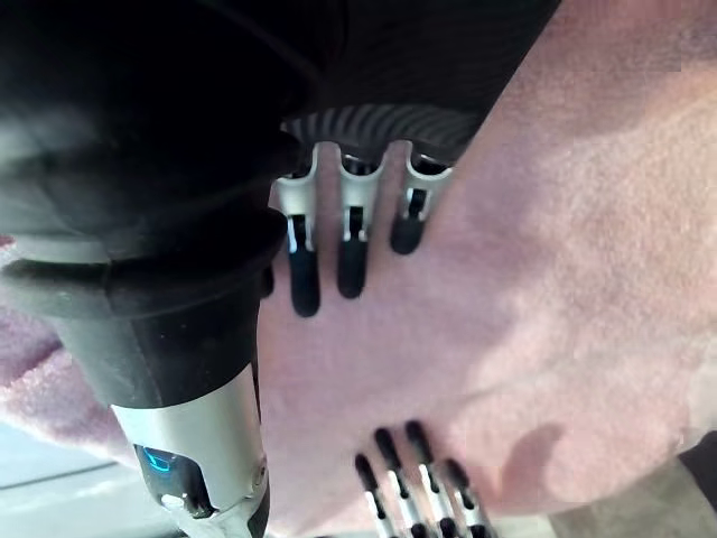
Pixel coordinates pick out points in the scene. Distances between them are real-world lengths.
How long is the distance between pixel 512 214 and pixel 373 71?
12.2cm

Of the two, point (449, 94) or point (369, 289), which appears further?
point (369, 289)

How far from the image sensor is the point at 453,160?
0.399ft

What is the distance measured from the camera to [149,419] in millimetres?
92

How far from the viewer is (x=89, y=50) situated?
4.5 centimetres

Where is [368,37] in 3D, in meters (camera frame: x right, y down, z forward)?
(0.004, -0.050, 0.069)

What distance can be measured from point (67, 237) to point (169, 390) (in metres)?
0.046

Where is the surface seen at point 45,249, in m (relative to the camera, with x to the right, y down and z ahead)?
(-0.057, -0.006, 0.063)

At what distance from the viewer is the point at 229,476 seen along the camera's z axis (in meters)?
0.112

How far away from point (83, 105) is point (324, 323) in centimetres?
15.8

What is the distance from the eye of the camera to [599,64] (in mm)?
139

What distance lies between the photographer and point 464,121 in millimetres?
99

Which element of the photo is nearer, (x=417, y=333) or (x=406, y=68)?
(x=406, y=68)

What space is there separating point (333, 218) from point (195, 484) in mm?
118

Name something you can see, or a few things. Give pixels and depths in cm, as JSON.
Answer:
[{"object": "towel", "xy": [538, 280], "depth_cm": 18.5}]

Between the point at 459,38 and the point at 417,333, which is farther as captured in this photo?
the point at 417,333

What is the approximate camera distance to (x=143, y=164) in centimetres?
5.3

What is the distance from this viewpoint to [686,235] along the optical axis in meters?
0.165
